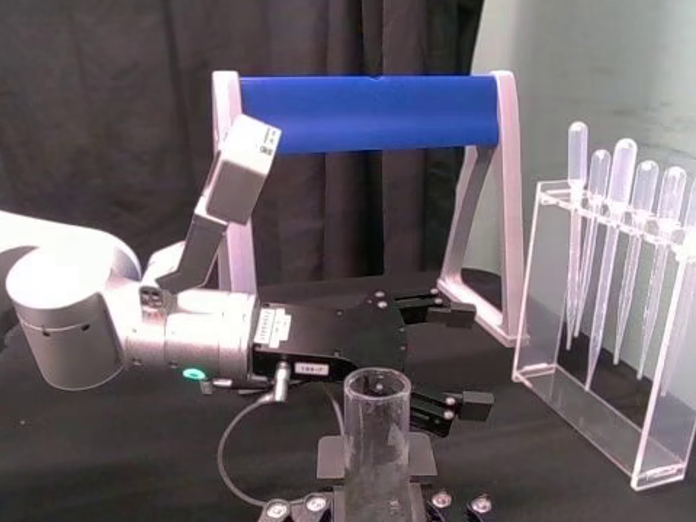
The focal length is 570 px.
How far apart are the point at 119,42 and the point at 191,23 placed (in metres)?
0.14

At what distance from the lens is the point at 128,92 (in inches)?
43.23

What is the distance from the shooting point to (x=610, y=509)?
0.40 metres

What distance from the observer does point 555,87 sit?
1088mm

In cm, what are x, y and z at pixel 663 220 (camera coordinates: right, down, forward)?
(21.7, -2.8, 39.5)

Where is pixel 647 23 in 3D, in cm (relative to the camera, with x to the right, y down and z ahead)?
(45.2, -35.9, 85.9)

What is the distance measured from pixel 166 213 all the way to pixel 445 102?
2.583ft

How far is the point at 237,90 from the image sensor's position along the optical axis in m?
0.49

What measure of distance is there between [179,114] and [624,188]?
3.023 feet

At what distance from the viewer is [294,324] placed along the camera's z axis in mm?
372

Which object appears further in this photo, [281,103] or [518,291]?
[518,291]

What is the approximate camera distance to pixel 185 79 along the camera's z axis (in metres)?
1.11

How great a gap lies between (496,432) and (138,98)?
94.4cm

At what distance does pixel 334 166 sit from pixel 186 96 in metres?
0.35

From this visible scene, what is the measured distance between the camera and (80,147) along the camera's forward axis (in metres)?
1.11

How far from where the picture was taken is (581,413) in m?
0.49

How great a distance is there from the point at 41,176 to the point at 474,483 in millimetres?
1038

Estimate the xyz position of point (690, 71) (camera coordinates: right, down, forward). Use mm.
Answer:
(478, -264, 794)

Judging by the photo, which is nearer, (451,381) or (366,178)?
(451,381)

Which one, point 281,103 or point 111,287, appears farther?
point 281,103

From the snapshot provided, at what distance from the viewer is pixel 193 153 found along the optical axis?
1.16 m

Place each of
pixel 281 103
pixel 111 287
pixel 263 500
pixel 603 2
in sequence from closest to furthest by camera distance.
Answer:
pixel 111 287
pixel 263 500
pixel 281 103
pixel 603 2

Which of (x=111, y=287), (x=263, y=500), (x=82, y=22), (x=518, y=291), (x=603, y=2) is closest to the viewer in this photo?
(x=111, y=287)
